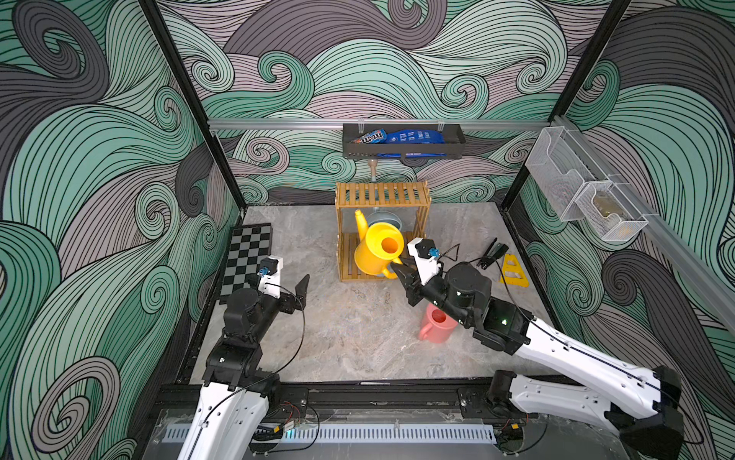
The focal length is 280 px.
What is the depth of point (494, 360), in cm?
82.1
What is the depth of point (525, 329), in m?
0.474
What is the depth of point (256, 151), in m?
1.081
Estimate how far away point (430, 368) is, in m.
0.809
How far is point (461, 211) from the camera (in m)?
1.214
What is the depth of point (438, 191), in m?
1.230
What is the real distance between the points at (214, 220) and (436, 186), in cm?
91.2
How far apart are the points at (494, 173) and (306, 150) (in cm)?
77.8
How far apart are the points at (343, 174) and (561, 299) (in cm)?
91.2
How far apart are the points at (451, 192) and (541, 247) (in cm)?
40.5
